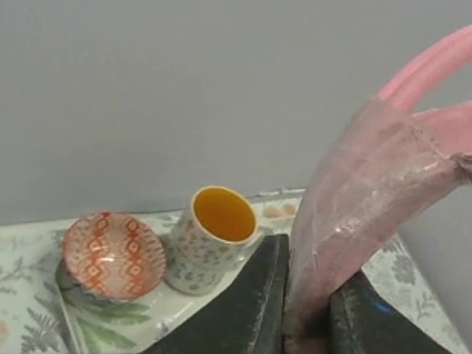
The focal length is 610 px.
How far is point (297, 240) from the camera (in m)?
0.122
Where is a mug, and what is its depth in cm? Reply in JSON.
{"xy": [217, 234], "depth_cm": 77.0}
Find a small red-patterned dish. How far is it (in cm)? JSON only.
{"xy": [114, 254], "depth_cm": 73.5}
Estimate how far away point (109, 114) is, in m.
0.661
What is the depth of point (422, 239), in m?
1.125
